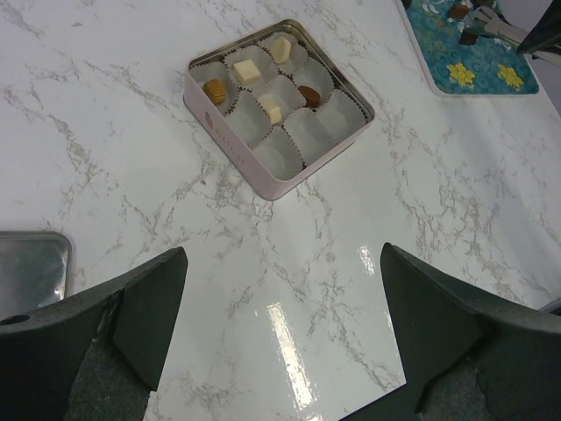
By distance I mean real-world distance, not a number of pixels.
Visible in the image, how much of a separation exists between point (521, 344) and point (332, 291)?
1.167 feet

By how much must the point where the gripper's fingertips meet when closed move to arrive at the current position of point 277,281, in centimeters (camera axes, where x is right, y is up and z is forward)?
(-0.7, -6.2, 24.2)

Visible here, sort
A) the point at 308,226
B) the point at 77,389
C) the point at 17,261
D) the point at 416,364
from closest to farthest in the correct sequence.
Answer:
the point at 77,389
the point at 416,364
the point at 17,261
the point at 308,226

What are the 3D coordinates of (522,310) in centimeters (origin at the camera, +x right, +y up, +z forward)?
(5.6, -2.3, 8.1)

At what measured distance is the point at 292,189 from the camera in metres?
0.434

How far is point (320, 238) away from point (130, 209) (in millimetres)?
221

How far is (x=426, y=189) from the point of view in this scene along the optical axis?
50.4 centimetres

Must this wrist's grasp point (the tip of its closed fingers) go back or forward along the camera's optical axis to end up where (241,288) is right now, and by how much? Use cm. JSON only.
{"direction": "forward", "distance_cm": 22.8}

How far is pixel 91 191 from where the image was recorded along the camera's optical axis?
0.360 meters

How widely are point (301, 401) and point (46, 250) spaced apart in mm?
298

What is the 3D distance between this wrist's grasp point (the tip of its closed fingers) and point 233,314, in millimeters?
241

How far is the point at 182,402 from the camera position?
0.326 metres

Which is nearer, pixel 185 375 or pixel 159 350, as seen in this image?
pixel 159 350

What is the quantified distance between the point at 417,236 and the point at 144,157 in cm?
36.6

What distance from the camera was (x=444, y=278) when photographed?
0.339 ft

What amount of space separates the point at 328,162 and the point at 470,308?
39.3cm

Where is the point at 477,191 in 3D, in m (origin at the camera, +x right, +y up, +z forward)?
(0.302, 0.031, 0.536)

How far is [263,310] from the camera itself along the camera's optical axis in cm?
37.7

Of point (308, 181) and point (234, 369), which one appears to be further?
point (308, 181)

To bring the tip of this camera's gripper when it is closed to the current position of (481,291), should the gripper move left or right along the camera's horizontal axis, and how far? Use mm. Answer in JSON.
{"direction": "right", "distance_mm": 56}

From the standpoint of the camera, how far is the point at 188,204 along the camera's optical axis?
1.273 feet

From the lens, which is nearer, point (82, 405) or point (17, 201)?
point (82, 405)

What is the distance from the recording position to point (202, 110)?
0.397 metres

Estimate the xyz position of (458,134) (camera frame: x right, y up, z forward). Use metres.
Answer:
(0.286, 0.127, 0.564)

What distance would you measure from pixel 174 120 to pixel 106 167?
0.098 metres

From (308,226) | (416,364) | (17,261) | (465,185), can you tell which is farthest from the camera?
(465,185)

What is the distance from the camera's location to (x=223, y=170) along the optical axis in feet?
1.359
